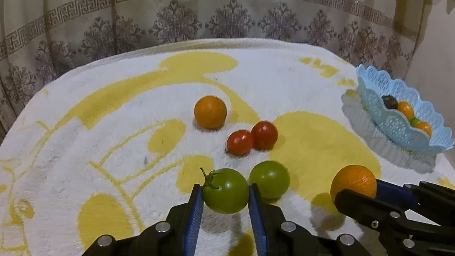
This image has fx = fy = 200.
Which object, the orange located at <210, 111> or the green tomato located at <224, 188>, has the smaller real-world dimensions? the green tomato
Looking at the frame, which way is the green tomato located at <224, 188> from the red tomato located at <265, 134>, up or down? down
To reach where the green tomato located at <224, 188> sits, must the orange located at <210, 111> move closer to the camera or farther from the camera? closer
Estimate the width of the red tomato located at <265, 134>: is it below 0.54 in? no
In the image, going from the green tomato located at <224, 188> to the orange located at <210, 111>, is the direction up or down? up
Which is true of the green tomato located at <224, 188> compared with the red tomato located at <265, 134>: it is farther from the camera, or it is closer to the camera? closer
